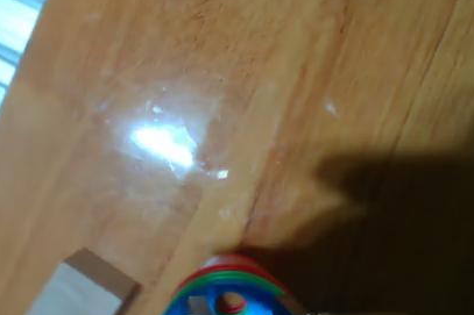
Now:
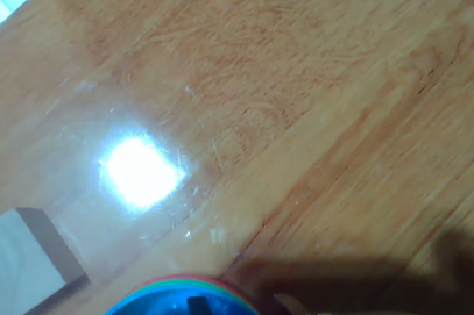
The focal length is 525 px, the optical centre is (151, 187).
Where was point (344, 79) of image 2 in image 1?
[275, 47]
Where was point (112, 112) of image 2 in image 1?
[104, 150]
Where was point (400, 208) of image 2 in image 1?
[362, 133]
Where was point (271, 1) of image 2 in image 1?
[192, 9]
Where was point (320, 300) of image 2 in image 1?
[327, 231]
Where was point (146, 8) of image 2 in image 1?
[96, 58]
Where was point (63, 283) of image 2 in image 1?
[120, 301]
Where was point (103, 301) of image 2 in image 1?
[159, 298]
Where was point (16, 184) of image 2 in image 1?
[57, 235]
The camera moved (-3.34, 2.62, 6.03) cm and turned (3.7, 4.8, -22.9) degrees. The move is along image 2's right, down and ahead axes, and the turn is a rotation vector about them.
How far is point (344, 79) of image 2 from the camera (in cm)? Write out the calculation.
In image 1: (275, 47)
Lens distortion: small
With the camera's turn undone = (275, 47) rotated by (-3.7, -4.8, 22.9) degrees = (266, 133)
Parallax in x = 266 − 344 = -78 px
Pixels from centre = 266 − 151 = 115 px
Depth = (focal length × move right − pixels from centre × move ahead) / parallax = (525 × (-3.34) − 115 × 6.03) / (-78) = (-1753.5 − 693.45) / (-78) = -2446.95 / (-78) = 31.4 cm
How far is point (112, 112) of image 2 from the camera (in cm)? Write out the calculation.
In image 1: (104, 150)
Lens distortion: small
With the camera's turn undone = (104, 150) rotated by (-3.7, -4.8, 22.9) degrees = (72, 159)
Parallax in y = 159 − 112 = 47 px
Pixels from centre = 159 − 187 = -28 px
Depth = (focal length × move down − pixels from centre × move ahead) / parallax = (525 × 2.62 − (-28) × 6.03) / 47 = (1375.5 − (-168.84)) / 47 = 1544.34 / 47 = 32.9 cm
